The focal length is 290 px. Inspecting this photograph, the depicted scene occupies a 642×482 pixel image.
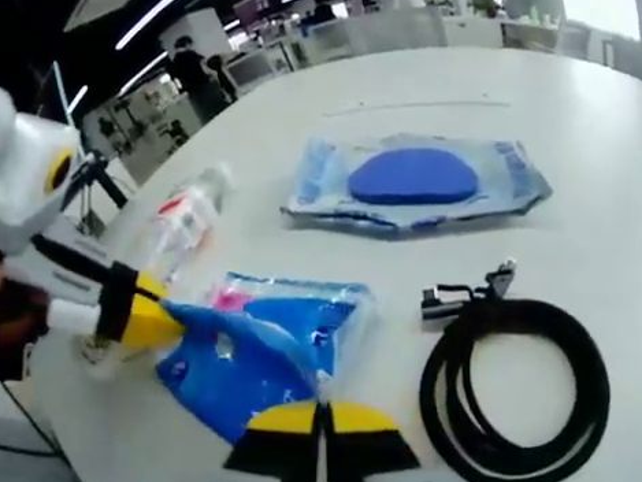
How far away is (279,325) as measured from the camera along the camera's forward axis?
0.161m

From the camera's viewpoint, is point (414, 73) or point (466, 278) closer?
point (466, 278)

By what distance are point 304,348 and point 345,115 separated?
37.4cm

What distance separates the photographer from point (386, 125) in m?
0.347

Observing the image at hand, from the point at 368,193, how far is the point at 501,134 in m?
0.188

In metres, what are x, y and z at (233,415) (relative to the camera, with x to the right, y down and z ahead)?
(-0.050, 0.097, 0.134)

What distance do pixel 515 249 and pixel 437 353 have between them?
0.096 m

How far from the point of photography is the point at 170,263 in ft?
0.810

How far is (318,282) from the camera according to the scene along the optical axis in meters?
0.198

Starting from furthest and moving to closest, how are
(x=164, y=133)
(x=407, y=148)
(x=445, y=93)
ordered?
1. (x=164, y=133)
2. (x=445, y=93)
3. (x=407, y=148)

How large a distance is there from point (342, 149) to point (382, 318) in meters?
0.189

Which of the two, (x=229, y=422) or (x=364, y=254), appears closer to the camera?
(x=229, y=422)

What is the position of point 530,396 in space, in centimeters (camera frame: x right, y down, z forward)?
(10.6, 7.3, 9.9)

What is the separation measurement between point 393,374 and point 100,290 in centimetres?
17.4

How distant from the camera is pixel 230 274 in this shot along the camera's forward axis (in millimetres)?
226

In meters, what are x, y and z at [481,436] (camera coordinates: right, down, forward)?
(0.072, 0.083, 0.090)

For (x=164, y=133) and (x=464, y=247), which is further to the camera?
(x=164, y=133)

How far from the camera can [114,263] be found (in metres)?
0.164

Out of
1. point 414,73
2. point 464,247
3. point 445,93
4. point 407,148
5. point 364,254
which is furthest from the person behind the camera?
point 414,73

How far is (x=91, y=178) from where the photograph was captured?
506mm

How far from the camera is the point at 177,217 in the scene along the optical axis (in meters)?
0.253

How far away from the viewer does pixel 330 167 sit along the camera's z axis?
0.270 metres

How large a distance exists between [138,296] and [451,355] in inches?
7.15
